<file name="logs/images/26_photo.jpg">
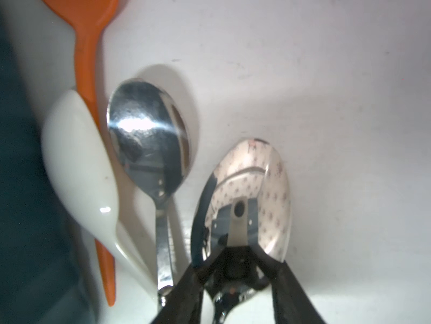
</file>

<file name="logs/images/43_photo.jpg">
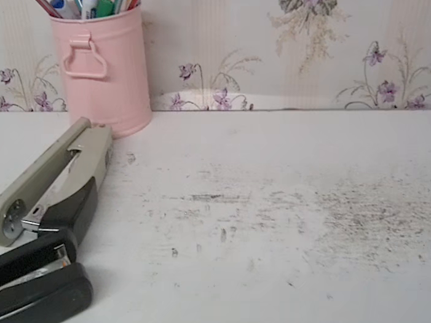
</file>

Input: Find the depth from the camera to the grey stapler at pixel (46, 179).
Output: 31.4 cm
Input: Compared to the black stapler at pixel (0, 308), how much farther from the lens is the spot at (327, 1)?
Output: 25.8 cm
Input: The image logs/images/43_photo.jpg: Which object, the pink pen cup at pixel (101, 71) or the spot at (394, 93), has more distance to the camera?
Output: the spot at (394, 93)
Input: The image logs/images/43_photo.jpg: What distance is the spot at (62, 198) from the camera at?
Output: 29.5 cm
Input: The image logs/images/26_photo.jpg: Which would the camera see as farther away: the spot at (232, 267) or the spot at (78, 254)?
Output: the spot at (78, 254)
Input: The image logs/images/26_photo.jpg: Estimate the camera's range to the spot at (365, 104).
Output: 7.4 cm
